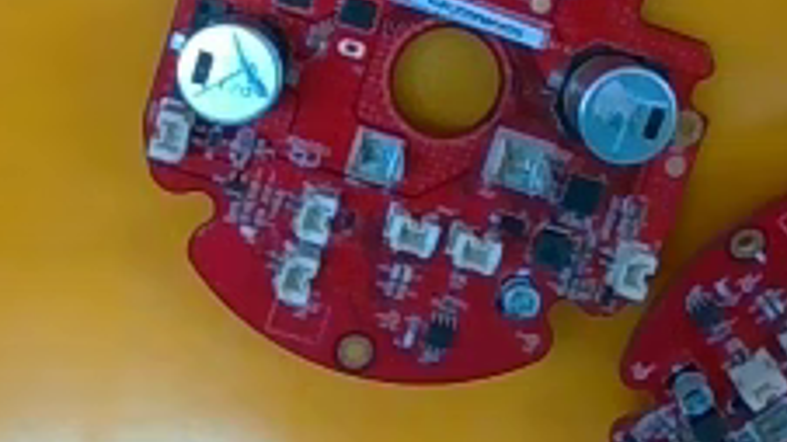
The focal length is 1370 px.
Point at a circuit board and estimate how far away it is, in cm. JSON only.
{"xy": [273, 74], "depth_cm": 21.3}
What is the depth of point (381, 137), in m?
0.231
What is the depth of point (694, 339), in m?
0.245
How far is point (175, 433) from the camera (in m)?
0.262
